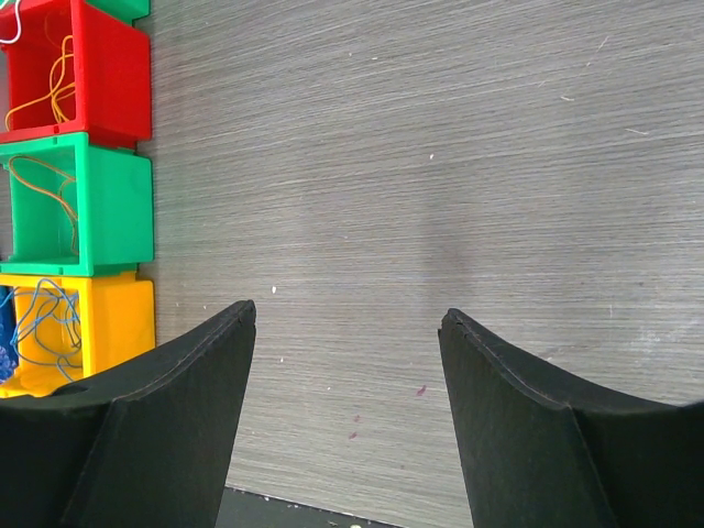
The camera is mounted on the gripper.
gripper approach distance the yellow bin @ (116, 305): 14 centimetres
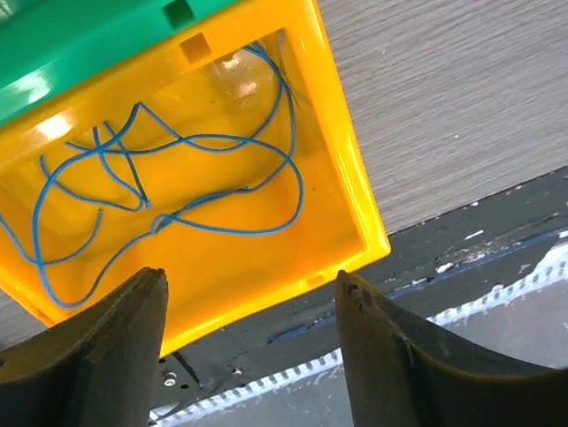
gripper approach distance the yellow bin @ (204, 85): 10 centimetres
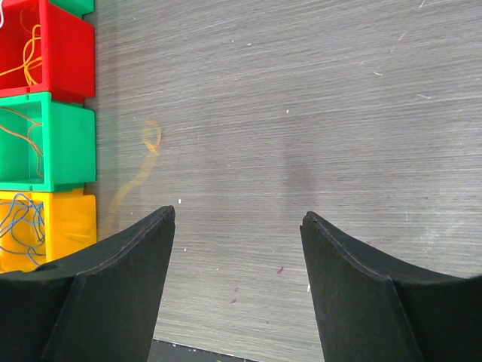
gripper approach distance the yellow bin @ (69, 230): 11 centimetres
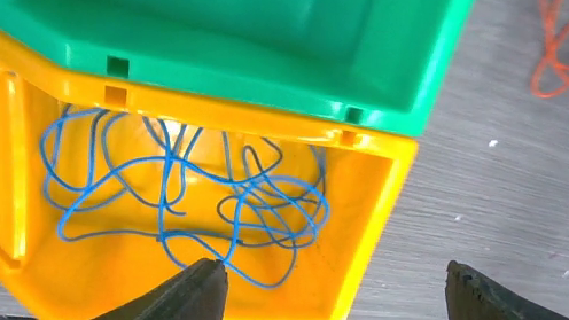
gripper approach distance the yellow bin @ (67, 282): 3 centimetres
